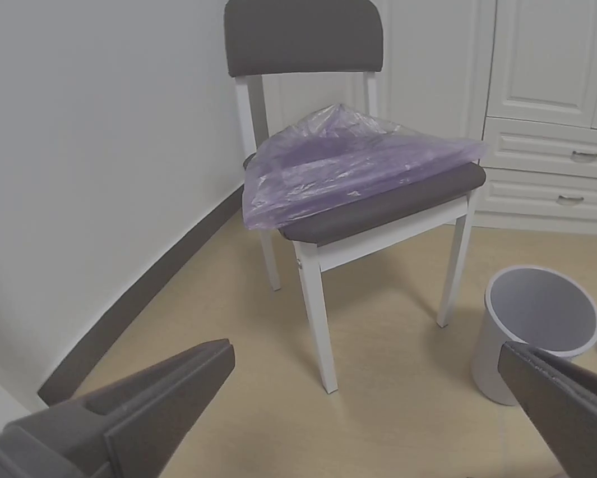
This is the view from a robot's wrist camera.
depth of pixel (257, 32)

around 516 mm

Depth estimate for pixel (142, 9), please.

around 666 mm

Please report the distance between the lens and pixel (217, 49).

around 1012 mm

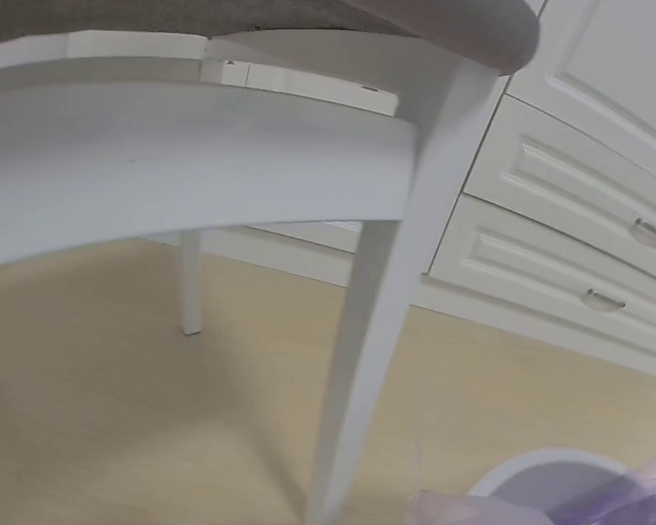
depth of pixel (368, 198)

around 136 mm

Depth estimate for pixel (466, 440), please.

around 450 mm

Please report the distance between the lens and pixel (503, 200).

around 602 mm

